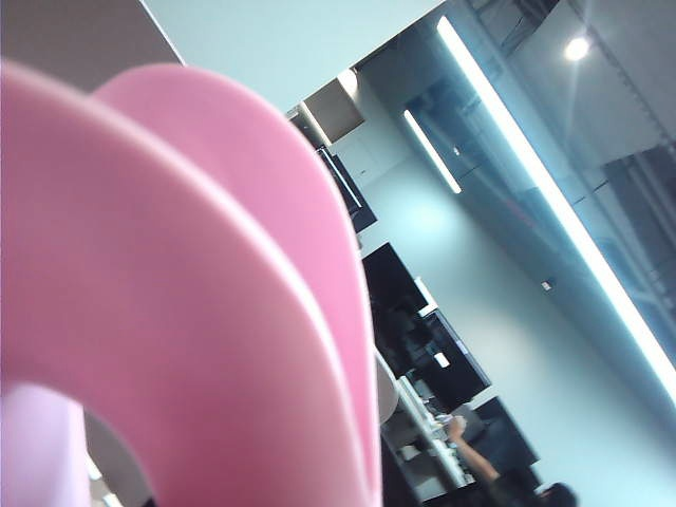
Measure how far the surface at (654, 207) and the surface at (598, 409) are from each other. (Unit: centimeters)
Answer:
206.6 centimeters
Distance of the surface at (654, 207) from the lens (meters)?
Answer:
3.126 meters
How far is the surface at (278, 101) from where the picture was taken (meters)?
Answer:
2.187 meters
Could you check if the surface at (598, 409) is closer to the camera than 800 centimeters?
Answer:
yep
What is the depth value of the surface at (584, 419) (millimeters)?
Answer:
4280 millimeters
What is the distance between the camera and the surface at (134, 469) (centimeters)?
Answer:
52.3 centimeters
